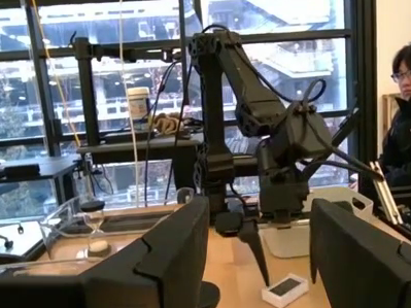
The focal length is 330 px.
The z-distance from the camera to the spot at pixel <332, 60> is 3.56 m.
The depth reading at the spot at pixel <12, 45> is 3.44 m.
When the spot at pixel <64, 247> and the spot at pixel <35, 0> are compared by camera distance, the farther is the spot at pixel <35, 0>.
